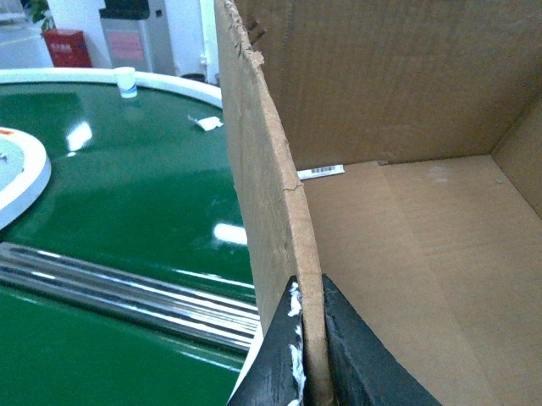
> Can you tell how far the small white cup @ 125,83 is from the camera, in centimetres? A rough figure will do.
106cm
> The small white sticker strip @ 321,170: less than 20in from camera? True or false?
true
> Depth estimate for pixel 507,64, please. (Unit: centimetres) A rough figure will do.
30cm
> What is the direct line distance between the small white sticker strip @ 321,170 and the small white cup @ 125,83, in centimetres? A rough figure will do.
94cm
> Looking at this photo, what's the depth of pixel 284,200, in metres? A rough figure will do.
0.10m
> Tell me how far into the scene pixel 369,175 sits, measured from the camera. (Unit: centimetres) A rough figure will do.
36cm
